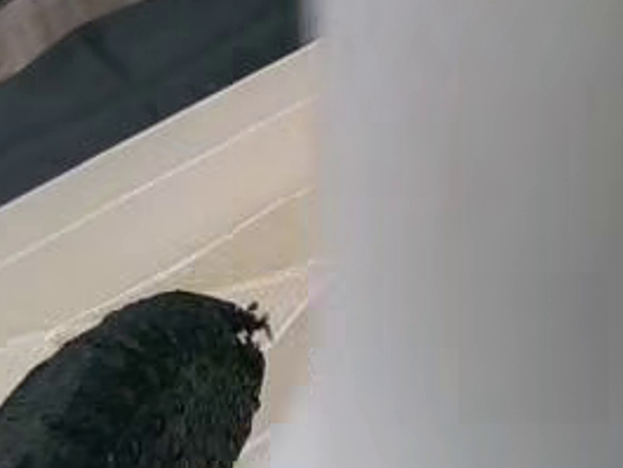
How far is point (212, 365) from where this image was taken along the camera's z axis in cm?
9.1

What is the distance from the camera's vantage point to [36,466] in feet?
0.223

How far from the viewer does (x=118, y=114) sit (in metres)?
0.529

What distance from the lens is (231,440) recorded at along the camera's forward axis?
0.093m

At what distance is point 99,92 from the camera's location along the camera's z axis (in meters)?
0.577

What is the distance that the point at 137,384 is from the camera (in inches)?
3.14

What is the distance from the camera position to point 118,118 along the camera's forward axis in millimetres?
521

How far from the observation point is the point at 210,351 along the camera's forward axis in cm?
9.1
